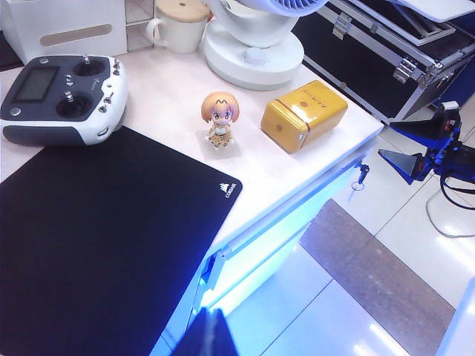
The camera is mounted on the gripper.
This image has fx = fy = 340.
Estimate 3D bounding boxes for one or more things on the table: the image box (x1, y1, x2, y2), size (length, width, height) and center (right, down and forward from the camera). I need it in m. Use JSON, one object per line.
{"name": "anime figurine", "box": [201, 92, 239, 149], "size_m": [0.054, 0.033, 0.097], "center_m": [-0.032, -0.077, 0.508]}

